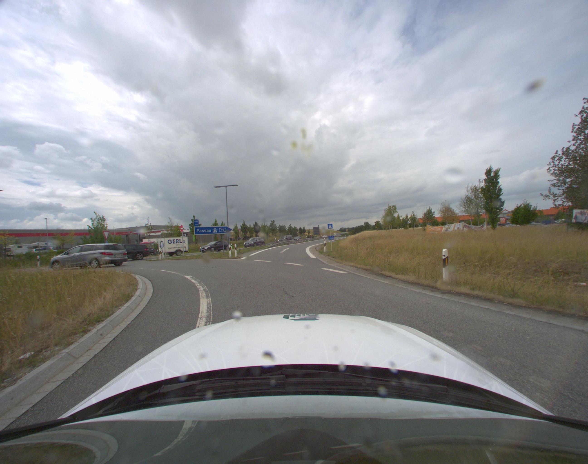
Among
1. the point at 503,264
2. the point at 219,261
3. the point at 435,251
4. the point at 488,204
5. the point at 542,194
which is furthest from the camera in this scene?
the point at 488,204

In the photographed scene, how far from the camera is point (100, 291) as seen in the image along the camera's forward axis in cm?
557

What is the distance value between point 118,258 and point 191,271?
8077 mm

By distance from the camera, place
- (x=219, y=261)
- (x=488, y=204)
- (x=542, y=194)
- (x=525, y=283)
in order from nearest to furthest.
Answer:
(x=525, y=283) < (x=219, y=261) < (x=542, y=194) < (x=488, y=204)

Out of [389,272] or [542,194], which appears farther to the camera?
[542,194]

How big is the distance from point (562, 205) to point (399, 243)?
1116 centimetres

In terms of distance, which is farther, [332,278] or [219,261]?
[219,261]

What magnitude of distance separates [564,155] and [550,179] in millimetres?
2038

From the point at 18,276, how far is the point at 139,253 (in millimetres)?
16044

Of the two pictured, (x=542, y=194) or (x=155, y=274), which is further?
(x=542, y=194)

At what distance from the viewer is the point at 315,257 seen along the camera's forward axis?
14.3 meters

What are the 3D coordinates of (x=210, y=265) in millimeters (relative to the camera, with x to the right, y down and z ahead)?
(-4948, 1934, 12363)

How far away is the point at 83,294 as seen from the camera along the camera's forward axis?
541cm

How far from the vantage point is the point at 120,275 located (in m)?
8.63

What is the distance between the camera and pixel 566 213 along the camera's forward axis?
592 inches

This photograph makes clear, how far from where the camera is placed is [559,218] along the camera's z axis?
15.5 meters

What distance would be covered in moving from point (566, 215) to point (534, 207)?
1056 inches

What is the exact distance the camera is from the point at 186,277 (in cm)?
855

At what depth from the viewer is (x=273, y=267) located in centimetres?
1037

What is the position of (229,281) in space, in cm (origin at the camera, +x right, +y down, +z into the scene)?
(-235, 171, 755)

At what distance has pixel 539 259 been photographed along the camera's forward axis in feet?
23.3

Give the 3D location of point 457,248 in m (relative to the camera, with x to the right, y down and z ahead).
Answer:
(7.48, 0.82, 10.32)

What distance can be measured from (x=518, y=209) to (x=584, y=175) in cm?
3338
